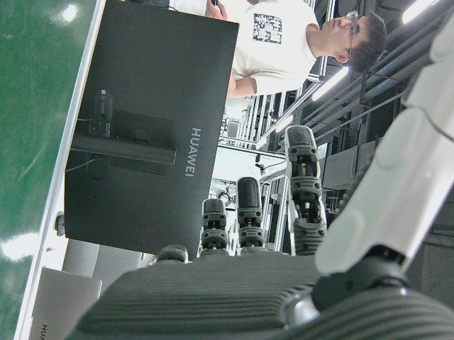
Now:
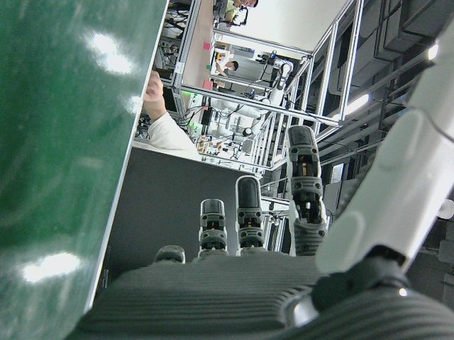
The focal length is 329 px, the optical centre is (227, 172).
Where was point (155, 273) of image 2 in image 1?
on the gripper
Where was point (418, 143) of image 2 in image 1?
moved
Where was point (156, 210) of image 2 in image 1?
[152, 59]
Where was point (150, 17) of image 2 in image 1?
out of view
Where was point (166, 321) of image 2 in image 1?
on the gripper
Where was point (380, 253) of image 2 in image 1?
on the gripper
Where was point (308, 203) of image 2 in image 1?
moved
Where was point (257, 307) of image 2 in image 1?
on the gripper
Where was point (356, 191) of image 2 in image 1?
on the gripper
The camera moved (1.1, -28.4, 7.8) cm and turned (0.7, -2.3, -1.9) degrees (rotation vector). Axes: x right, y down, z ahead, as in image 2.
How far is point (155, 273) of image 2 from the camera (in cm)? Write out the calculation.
Same point in image 1: it moves with the camera, so can't triangulate
Depth ≈ 9.3 cm
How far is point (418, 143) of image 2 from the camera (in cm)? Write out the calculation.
Same point in image 1: it moved, so can't triangulate
Depth ≈ 6.7 cm
